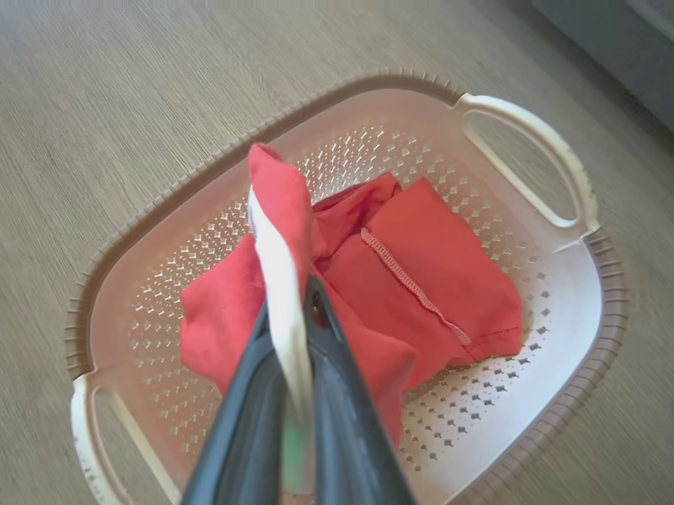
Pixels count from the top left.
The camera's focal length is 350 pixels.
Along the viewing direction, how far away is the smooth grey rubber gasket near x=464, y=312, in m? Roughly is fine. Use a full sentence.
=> I can't find the smooth grey rubber gasket in this picture.
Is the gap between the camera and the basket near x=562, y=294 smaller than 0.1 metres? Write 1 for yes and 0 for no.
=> 0
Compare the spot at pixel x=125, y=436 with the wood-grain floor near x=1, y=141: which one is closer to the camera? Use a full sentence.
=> Comparing the spot at pixel x=125, y=436 and the wood-grain floor near x=1, y=141, the smaller distance from the camera belongs to the spot at pixel x=125, y=436.
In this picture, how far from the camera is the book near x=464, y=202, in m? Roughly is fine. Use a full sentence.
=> There isn't a book in this view.
